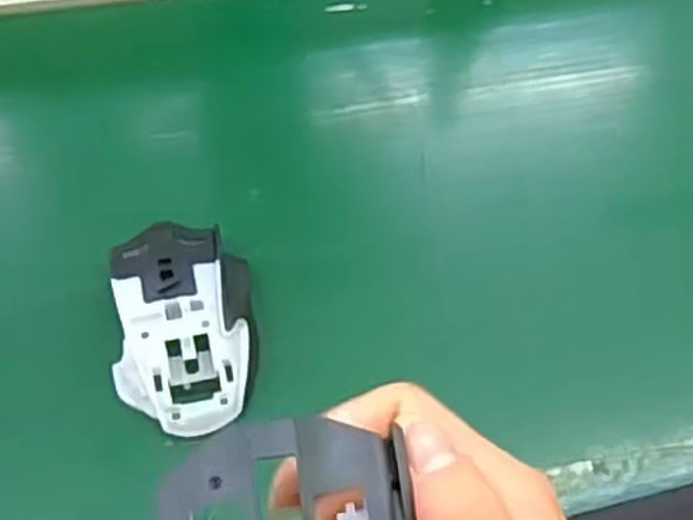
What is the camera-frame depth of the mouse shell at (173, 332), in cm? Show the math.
Edges: (184, 226), (184, 440)
Real size across the view ≈ 10.4 cm
Size in pixels = 440 - 226 = 214 px
Focal length ≈ 880 px
Depth = focal length * real size / size in pixels = 880 * 10.4 / 214 = 42.8 cm
